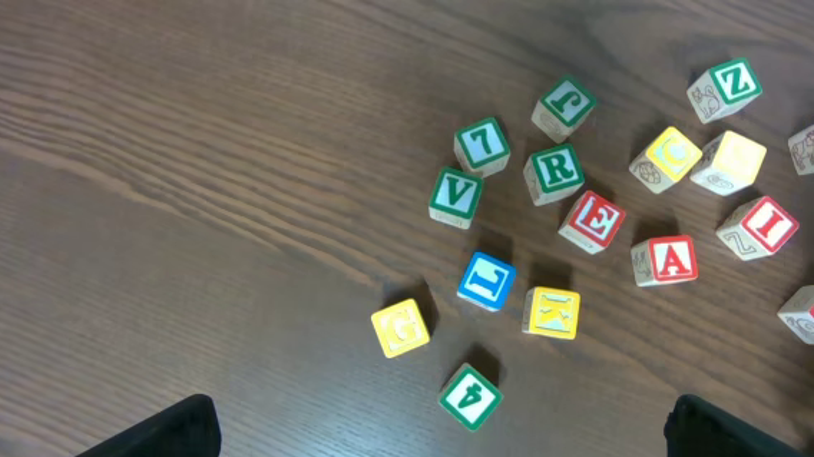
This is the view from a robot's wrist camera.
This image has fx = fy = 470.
Treated as a south-up map, would the red-lettered wooden cube seen at (x=596, y=217) lie to the south of the blue cube seen at (x=485, y=287)? yes
If you rotated this photo by 180 degrees, would the red-lettered wooden cube seen at (x=596, y=217) be the higher of the two, compared with the blue cube seen at (x=485, y=287)? no
Which side of the blue cube seen at (x=485, y=287), left or right from the camera's view, is nearer to the yellow-topped cube seen at (x=727, y=169) for a hand to reach in? right
Looking from the bottom of the picture upward, is the yellow cube seen at (x=401, y=331) seen earlier than the yellow-topped cube seen at (x=727, y=169)? yes
Using screen coordinates where y increases downward, is the dy needed to move a cursor from the yellow cube seen at (x=401, y=331) to the yellow-topped cube seen at (x=727, y=169) negative or positive? negative
If the red-lettered wooden cube seen at (x=596, y=217) were nudged slightly to the right from the camera's view, would the red-lettered wooden cube seen at (x=596, y=217) and the yellow cube seen at (x=401, y=331) end up closer together or further apart? further apart
